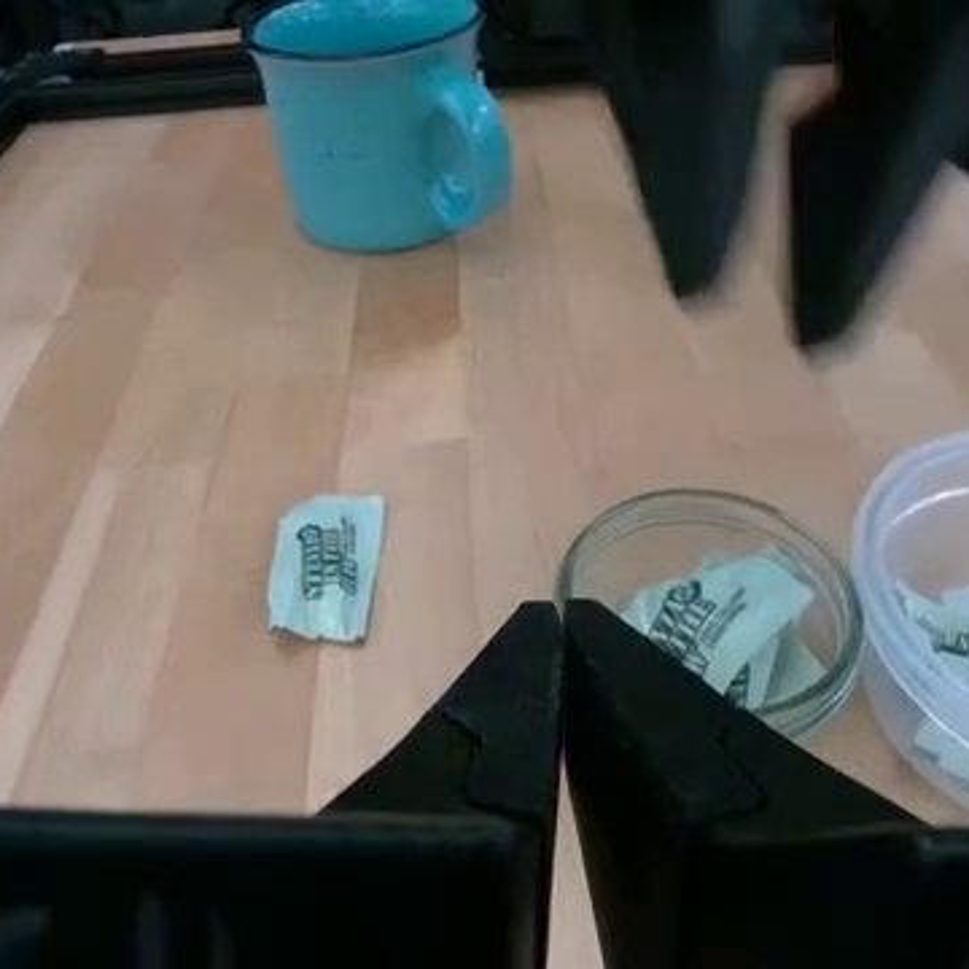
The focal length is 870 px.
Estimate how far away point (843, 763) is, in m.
0.22
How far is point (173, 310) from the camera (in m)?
0.40
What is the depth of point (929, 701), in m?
0.19
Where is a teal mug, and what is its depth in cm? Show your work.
Location: (394, 138)
Edges: (277, 140), (491, 96)
Size in pixels = sqrt((491 - 277)^2 + (140 - 96)^2) = 218 px
Real size ≈ 10.1 cm
Depth = focal length * real size / size in pixels = 870 * 10.1 / 218 = 40.3 cm
